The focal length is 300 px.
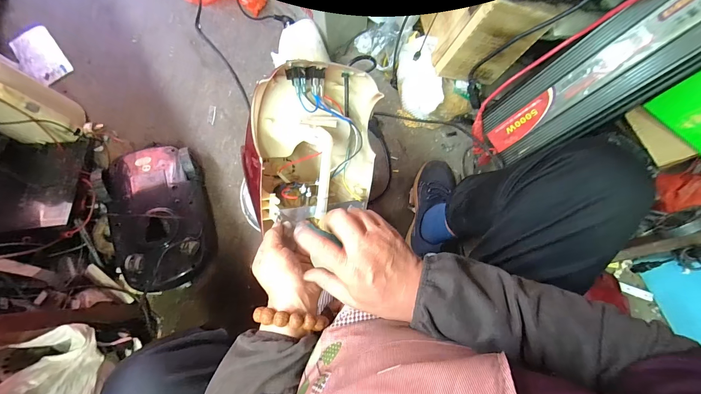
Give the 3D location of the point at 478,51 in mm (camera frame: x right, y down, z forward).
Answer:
(320, -364, 749)

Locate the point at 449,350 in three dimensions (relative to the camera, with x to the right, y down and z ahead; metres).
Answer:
(0.096, 0.148, 0.290)

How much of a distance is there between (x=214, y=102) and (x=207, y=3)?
1.346 ft

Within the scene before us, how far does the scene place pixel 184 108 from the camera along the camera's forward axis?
3.081 ft

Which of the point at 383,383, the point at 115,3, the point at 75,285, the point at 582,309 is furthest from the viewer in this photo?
the point at 115,3

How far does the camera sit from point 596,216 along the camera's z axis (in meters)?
0.360

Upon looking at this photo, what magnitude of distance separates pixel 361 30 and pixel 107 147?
86.8cm

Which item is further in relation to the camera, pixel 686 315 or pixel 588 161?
pixel 686 315

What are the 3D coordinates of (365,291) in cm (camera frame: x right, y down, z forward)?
(1.6, 9.8, 30.9)

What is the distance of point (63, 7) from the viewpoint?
3.477 ft

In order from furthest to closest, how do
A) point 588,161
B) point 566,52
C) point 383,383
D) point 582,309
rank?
point 566,52
point 588,161
point 582,309
point 383,383

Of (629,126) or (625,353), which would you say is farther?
(629,126)

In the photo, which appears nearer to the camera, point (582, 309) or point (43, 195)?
point (582, 309)

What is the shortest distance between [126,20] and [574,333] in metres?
1.444

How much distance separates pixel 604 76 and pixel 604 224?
17.31 inches

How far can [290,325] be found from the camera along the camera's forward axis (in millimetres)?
358

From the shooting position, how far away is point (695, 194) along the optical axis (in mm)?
772

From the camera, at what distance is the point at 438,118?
0.862 m

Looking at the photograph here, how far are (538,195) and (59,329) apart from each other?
81.8 cm

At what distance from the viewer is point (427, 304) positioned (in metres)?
0.304

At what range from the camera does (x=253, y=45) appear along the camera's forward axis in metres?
1.004

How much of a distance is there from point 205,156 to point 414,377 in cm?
84.9

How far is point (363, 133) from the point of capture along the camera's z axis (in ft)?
1.909
